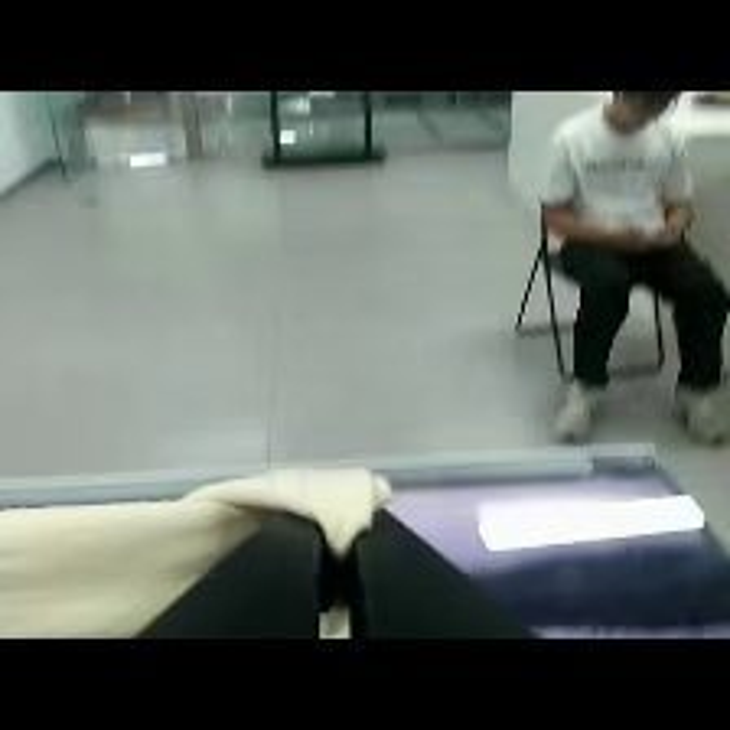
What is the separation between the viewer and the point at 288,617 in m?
0.106

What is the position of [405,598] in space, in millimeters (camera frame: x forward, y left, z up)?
(110, -13, -28)

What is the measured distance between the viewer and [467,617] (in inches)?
4.09

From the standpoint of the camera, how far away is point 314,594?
12.7 cm

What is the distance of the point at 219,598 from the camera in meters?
0.108

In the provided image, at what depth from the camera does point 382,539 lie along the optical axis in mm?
133

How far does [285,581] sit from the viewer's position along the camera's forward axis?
11.5 cm

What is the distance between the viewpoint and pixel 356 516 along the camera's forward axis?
0.146 meters

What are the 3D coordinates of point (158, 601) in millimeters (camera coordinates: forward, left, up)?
(155, 33, -41)

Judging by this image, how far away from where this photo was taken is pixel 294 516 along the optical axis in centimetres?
14.5

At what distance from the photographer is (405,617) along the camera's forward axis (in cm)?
10.4
